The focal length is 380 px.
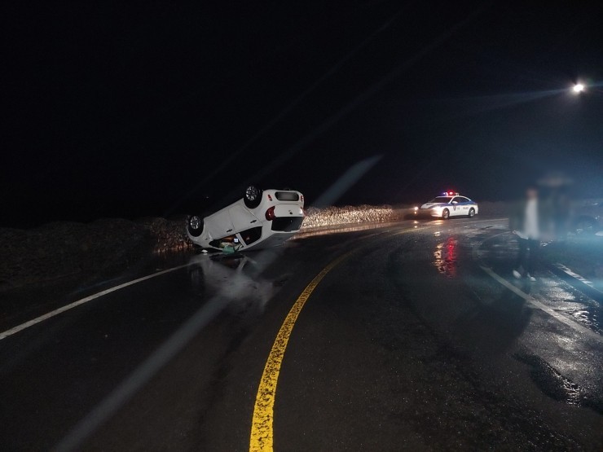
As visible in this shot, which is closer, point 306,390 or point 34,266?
point 306,390

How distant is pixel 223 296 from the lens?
6879 millimetres

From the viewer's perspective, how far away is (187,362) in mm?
4145

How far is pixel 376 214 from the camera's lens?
107ft

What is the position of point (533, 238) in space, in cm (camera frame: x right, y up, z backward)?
(484, -26, -802)

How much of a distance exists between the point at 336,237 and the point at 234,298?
10.9m

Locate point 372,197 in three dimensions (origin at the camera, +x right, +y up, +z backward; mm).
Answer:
(12245, 4898, -65875)

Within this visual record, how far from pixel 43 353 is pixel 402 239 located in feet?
43.2

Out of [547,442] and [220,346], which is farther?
[220,346]

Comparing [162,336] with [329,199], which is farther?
[329,199]

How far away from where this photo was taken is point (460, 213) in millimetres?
30188

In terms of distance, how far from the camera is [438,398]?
3.29 m

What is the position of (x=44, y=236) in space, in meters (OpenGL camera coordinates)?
(-6.00, -0.25, -8.95)

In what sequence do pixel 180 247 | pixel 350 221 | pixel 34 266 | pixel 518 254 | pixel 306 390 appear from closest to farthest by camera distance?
pixel 306 390 < pixel 34 266 < pixel 518 254 < pixel 180 247 < pixel 350 221

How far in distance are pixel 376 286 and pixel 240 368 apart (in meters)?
4.19

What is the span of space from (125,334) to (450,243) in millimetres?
11878

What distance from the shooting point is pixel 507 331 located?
4.90 m

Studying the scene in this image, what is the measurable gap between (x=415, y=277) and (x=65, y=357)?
21.5ft

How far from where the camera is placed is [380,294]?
22.7ft

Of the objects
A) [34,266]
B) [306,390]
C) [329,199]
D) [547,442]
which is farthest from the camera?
[329,199]

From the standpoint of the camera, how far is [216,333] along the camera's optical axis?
16.4ft

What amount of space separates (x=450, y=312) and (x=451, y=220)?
24.1 meters

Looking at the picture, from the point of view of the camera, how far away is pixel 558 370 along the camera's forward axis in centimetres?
378
